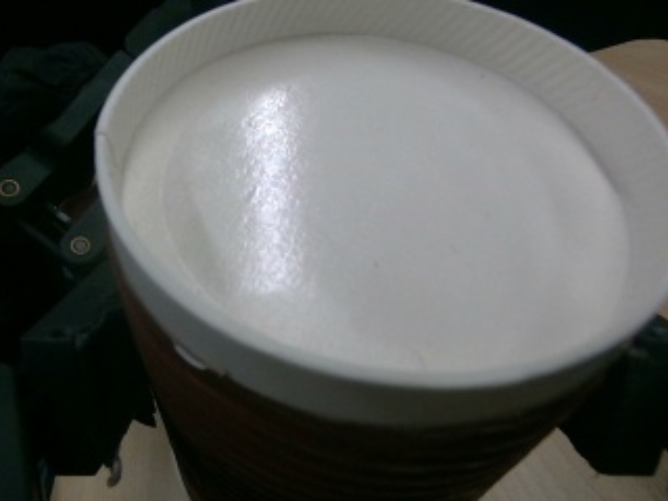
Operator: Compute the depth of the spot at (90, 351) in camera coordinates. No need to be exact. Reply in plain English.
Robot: From the look of it, the spot at (90, 351) is 0.06 metres from the camera.
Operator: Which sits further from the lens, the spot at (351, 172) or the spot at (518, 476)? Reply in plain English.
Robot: Comparing the spot at (351, 172) and the spot at (518, 476), the more distant object is the spot at (518, 476).
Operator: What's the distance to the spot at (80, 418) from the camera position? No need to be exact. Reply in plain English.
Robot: From the viewpoint of this photo, the spot at (80, 418) is 0.06 metres away.
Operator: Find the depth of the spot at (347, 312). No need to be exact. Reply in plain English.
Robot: The spot at (347, 312) has a depth from the camera of 0.07 metres.
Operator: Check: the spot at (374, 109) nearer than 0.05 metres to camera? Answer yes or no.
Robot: no
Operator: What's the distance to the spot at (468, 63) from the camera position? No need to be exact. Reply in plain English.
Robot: In this image, the depth of the spot at (468, 63) is roughly 0.10 metres.
